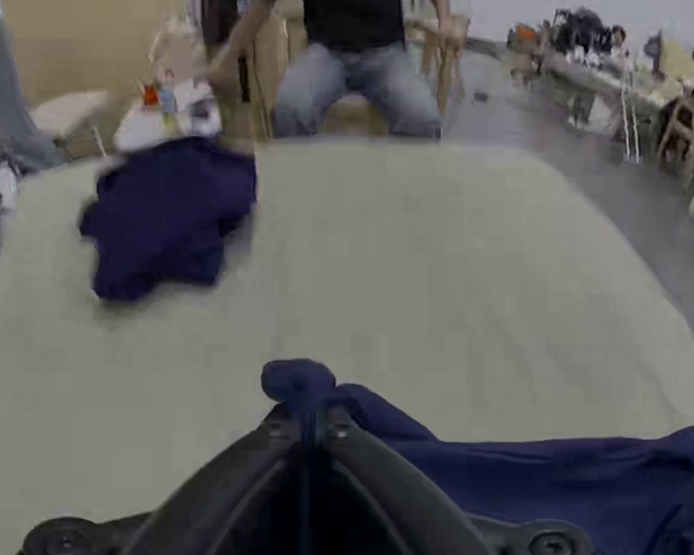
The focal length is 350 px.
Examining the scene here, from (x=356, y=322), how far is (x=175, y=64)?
143.8cm

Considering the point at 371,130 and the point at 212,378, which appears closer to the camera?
the point at 212,378

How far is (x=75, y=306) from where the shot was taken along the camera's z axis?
14.31 inches

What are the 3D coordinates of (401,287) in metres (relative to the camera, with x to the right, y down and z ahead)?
(0.069, 0.013, 0.438)

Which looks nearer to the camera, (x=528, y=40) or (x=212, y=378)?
(x=212, y=378)

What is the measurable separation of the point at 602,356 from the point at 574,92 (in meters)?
3.901

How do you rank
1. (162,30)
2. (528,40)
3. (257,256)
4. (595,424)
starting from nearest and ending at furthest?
1. (595,424)
2. (257,256)
3. (162,30)
4. (528,40)

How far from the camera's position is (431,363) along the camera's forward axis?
0.366 meters

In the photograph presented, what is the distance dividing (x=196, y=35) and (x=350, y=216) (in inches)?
51.42

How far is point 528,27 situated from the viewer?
5.604 m

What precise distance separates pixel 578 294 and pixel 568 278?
32mm

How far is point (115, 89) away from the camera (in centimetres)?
127.8

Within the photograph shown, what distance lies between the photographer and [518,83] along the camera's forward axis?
3.536 metres

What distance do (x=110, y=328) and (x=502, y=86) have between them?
4.128m

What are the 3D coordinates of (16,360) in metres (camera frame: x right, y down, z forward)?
(-0.405, 0.114, 0.292)

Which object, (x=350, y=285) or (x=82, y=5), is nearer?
(x=350, y=285)

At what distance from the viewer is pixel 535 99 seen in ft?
10.207

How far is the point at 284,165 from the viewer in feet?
2.083

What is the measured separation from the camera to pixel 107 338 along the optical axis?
0.339 metres

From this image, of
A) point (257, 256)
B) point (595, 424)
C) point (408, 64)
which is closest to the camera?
point (595, 424)

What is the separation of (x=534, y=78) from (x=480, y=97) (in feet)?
5.522

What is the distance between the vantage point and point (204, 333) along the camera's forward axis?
363 millimetres

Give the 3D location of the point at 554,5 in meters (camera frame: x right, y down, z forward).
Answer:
(4.737, -5.707, 5.161)
